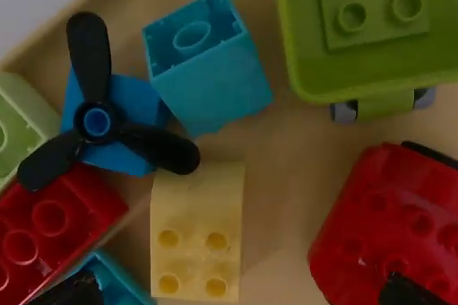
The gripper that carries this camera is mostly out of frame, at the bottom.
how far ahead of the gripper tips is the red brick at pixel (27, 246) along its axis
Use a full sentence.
Moving straight along its axis, the tool tip reaches the level of the red brick at pixel (27, 246) after 3 centimetres.

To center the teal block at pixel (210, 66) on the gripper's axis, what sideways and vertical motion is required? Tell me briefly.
Go 1 centimetre to the left and 5 centimetres up.

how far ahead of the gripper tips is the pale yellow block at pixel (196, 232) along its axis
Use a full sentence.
Moving straight along its axis, the tool tip reaches the level of the pale yellow block at pixel (196, 232) after 3 centimetres.

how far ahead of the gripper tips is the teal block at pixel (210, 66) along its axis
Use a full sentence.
Moving straight along its axis, the tool tip reaches the level of the teal block at pixel (210, 66) after 4 centimetres.

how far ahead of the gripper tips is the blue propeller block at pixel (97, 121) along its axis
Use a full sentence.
Moving straight along its axis, the tool tip reaches the level of the blue propeller block at pixel (97, 121) after 4 centimetres.

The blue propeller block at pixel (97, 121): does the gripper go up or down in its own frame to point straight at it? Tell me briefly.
It's up.

